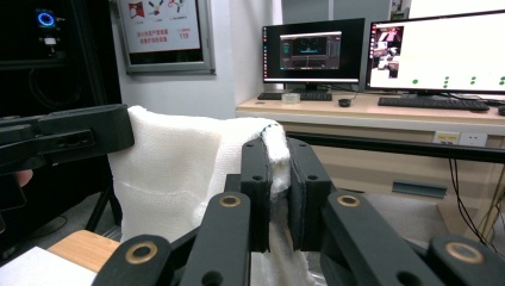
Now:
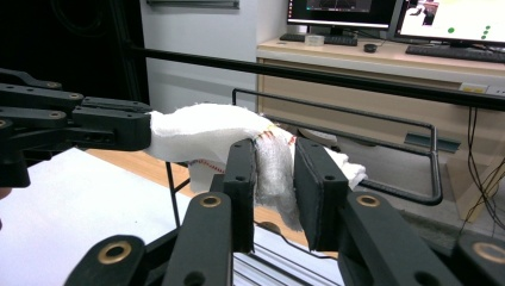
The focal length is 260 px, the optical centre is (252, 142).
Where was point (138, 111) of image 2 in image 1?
moved
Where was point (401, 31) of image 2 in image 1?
[371, 84]
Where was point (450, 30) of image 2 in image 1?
[414, 81]
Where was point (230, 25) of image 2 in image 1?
[208, 90]
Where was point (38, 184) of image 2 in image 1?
out of view
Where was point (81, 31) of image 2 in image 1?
[59, 106]
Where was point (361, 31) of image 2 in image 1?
[334, 86]
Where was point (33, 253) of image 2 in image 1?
out of view
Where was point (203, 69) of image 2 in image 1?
hidden
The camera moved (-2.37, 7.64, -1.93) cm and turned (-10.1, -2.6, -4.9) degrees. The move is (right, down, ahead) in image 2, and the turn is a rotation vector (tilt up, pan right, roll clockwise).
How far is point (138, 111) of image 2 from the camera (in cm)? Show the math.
Same point in image 1: it moved, so can't triangulate
Depth by eye ~ 15.9 cm
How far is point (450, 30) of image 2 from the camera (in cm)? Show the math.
Same point in image 1: (414, 81)
Lens distortion: small
Corrected for the turn = (414, 81) rotated by (10.1, 2.6, 4.9) degrees = (448, 44)
Parallax in y = 44 - 30 = 14 px
Pixels from centre = 44 - 142 = -98 px
Depth = (focal length * move down - pixels from centre * move ahead) / parallax = (260 * 7.64 - (-98) * (-1.93)) / 14 = (1986.4 - 189.14) / 14 = 1797.26 / 14 = 128.4 cm
